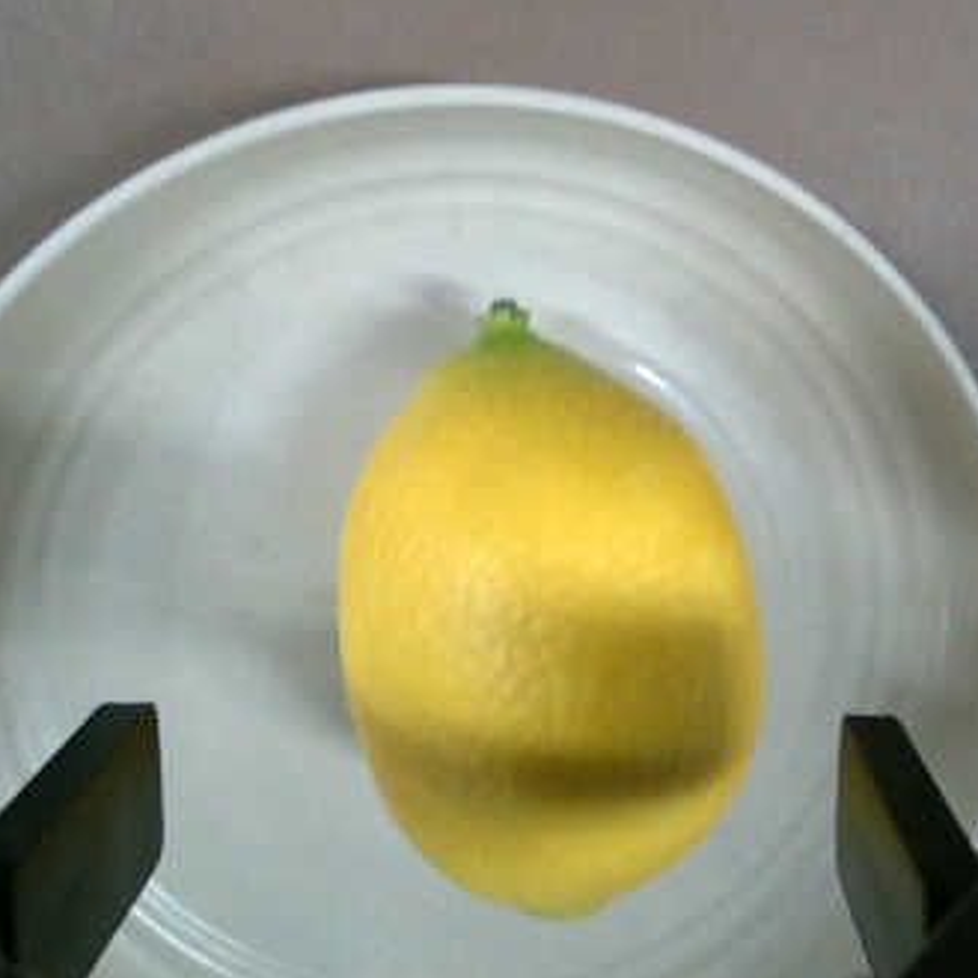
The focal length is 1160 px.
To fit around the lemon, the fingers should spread 2.9 inches.
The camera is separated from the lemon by 6.3 inches.
